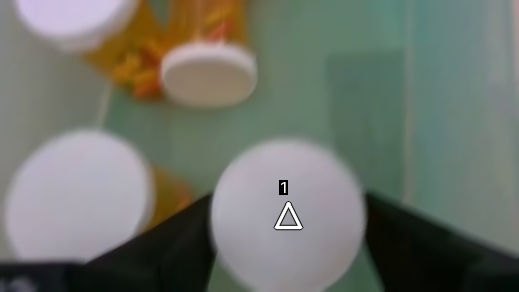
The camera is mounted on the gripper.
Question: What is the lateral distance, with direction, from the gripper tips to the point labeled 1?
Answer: Left 0.3 centimeters.

